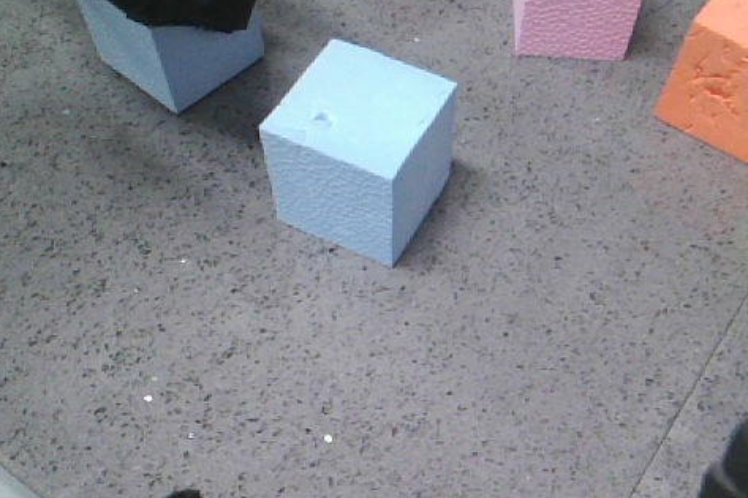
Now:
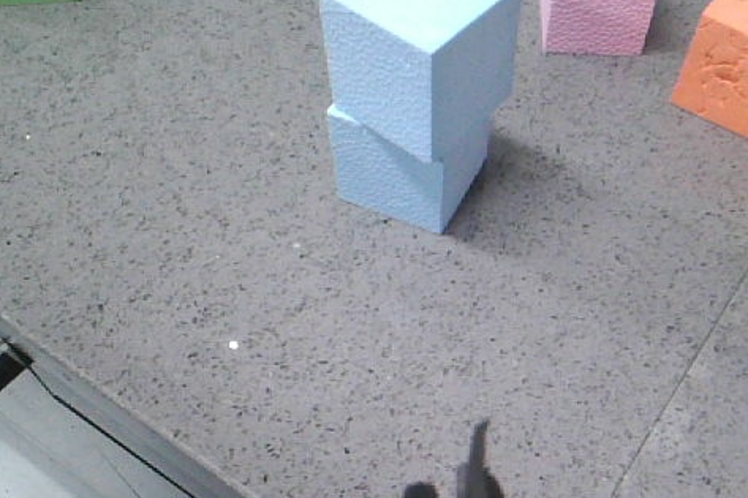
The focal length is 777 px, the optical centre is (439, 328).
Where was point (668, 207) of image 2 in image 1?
[649, 238]
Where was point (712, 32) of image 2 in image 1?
[703, 41]
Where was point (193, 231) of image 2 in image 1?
[109, 259]
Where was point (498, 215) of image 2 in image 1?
[460, 245]
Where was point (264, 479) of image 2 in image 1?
out of view
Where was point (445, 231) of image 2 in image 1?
[397, 263]
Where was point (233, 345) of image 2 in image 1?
[148, 398]
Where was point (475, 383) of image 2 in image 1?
[427, 446]
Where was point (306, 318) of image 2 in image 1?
[235, 366]
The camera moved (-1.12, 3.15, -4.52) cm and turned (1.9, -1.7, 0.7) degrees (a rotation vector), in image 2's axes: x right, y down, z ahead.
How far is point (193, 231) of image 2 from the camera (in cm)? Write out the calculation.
In image 1: (109, 259)
Lens distortion: small
Without the rotation = (109, 259) rotated by (-1.9, 1.7, -0.7) degrees = (136, 289)
Disparity in y = 289 − 231 = 58 px
Pixels from centre = 289 − 328 = -39 px
Depth = (focal length × move down − pixels from centre × move ahead) / disparity = (777 × 3.15 − (-39) × (-4.52)) / 58 = (2447.55 − 176.28) / 58 = 2271.27 / 58 = 39.2 cm
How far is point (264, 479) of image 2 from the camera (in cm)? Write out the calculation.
In image 1: out of view, so can't triangulate
Estimated depth ≈ 32.3 cm
